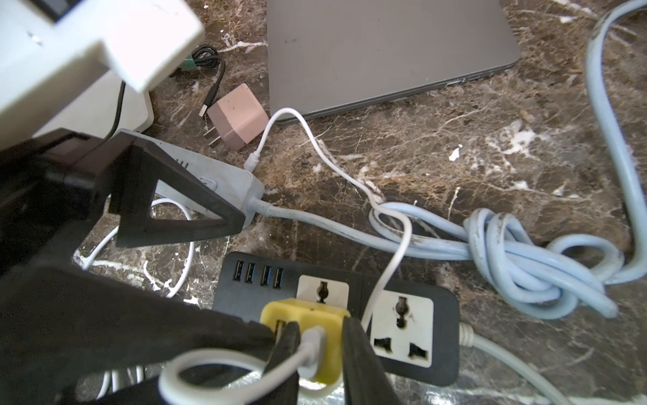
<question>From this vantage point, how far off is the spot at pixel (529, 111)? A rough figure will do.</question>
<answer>0.18 metres</answer>
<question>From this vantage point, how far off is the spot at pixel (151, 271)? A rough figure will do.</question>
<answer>0.21 metres</answer>
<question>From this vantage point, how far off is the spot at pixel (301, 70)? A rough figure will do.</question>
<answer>0.22 metres</answer>
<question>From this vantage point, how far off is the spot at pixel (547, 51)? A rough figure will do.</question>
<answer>0.19 metres</answer>
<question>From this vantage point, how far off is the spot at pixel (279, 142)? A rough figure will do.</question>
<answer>0.22 metres</answer>
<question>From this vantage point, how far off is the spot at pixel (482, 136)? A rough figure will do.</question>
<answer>0.18 metres</answer>
